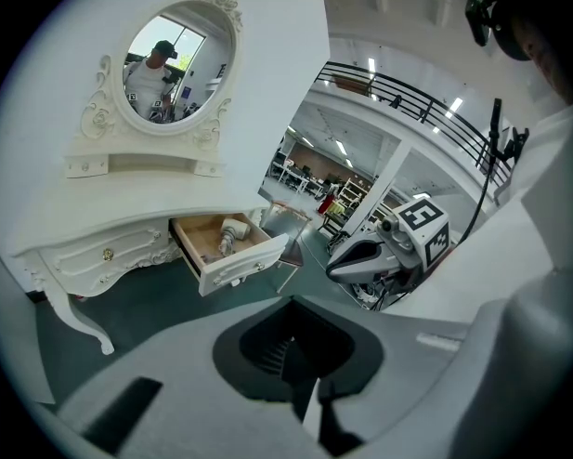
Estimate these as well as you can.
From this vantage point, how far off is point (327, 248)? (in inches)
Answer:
Approx. 99.9 inches.
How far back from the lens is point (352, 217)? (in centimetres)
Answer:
Approx. 258.3 centimetres.
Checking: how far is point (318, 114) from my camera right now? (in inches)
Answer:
Approx. 129.8 inches.
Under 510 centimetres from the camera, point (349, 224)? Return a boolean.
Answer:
True
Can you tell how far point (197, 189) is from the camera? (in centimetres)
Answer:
Approx. 51.2 centimetres.
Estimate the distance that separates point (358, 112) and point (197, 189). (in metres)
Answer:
Approx. 3.106 metres.
